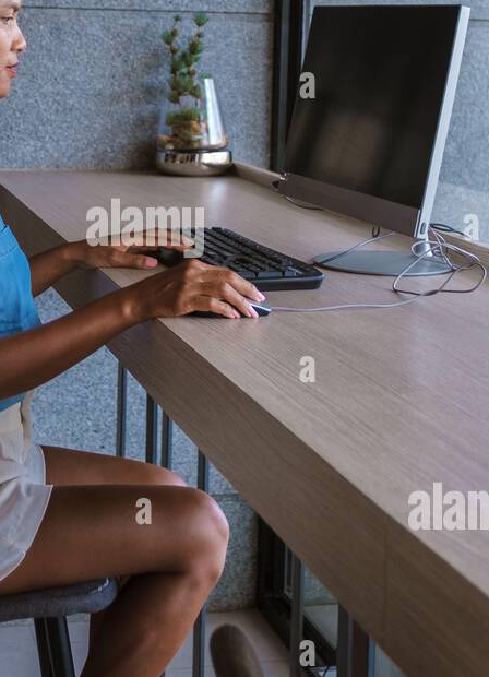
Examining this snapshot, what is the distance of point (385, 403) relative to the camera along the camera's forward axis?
140 cm

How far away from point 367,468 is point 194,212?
60.9 inches

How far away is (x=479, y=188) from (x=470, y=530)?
1.65 m

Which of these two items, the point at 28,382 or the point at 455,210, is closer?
the point at 28,382

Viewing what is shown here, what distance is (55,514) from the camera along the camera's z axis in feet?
5.64

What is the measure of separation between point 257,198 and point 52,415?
80 cm

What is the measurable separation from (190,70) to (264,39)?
0.79 ft

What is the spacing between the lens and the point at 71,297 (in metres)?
2.50

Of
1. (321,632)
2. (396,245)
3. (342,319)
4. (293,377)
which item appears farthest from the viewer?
(321,632)

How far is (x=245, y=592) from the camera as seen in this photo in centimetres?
360

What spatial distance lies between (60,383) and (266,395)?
201 cm

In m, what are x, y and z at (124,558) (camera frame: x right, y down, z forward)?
(-0.14, 0.26, 1.73)

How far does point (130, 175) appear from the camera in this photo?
3.32m

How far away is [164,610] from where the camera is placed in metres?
1.79

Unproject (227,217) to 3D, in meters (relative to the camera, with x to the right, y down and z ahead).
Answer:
(-0.03, -0.22, 2.63)

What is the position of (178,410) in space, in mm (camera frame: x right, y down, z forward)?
(-77, 83, 1688)

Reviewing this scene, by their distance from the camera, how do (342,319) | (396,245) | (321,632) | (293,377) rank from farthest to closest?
1. (321,632)
2. (396,245)
3. (342,319)
4. (293,377)

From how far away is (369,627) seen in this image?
3.63ft

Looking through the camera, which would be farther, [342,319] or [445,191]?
[445,191]

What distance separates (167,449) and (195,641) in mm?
404

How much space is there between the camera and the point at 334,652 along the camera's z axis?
3.20 metres

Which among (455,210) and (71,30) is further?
(71,30)

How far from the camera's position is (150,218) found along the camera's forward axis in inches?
105
